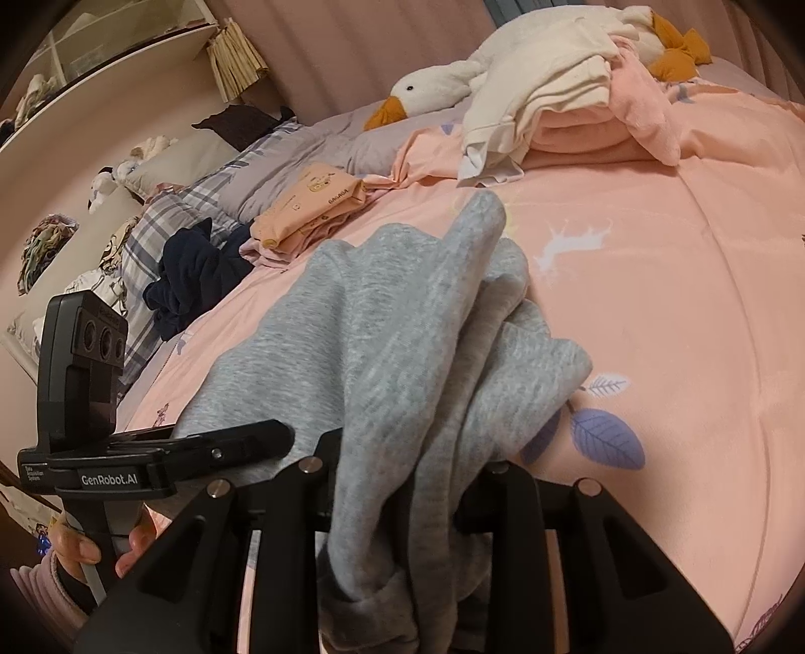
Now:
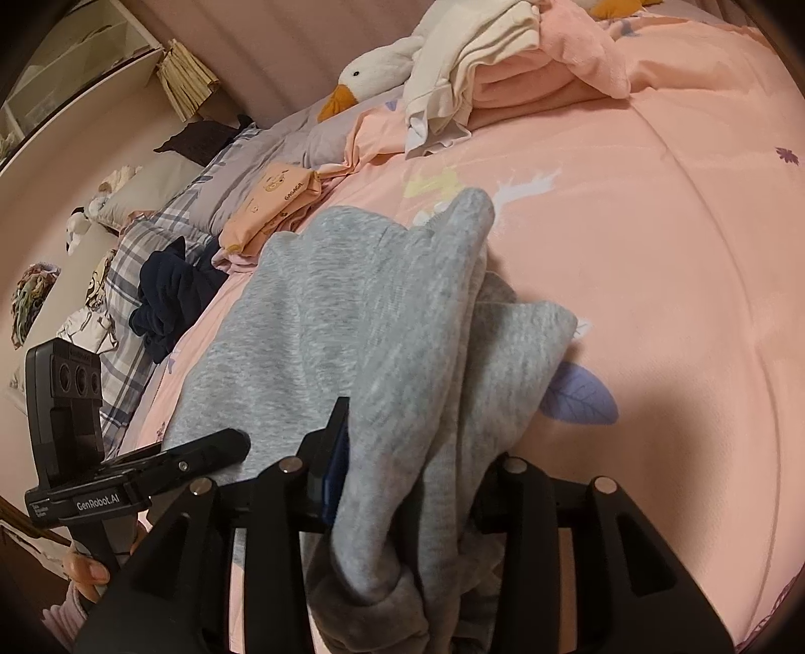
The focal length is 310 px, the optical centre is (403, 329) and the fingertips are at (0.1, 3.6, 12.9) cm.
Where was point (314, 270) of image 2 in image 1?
[367, 283]
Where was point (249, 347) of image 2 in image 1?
[308, 344]
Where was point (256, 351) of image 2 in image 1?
[315, 349]
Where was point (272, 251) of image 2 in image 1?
[327, 256]
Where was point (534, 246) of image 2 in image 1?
[582, 300]
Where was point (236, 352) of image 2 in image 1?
[292, 345]
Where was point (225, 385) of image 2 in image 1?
[275, 374]
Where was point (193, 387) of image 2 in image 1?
[234, 370]
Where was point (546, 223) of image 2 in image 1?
[595, 280]
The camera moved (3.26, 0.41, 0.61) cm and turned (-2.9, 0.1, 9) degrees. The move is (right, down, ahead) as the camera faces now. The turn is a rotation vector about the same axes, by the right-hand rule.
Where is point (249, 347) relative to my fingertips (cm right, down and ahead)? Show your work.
Match in image 1: (308, 344)
Lens distortion: too large to triangulate
Depth by eye ≈ 16.7 cm
Right of the camera ≈ -9.1 cm
Down from the camera ≈ 1.1 cm
Offset = (right, down, depth) − fingertips = (-9.1, 1.1, 16.7) − (0.1, 3.6, 12.9) = (-9.2, -2.5, 3.8) cm
Would closing now pinch that exact spot? no
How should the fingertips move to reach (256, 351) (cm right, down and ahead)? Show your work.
Match in image 1: (315, 349)
Lens distortion: too large to triangulate
Depth by eye ≈ 16.5 cm
Right of the camera ≈ -8.6 cm
Down from the camera ≈ 1.3 cm
Offset = (right, down, depth) − fingertips = (-8.6, 1.3, 16.5) − (0.1, 3.6, 12.9) = (-8.7, -2.3, 3.6) cm
Would closing now pinch that exact spot? no
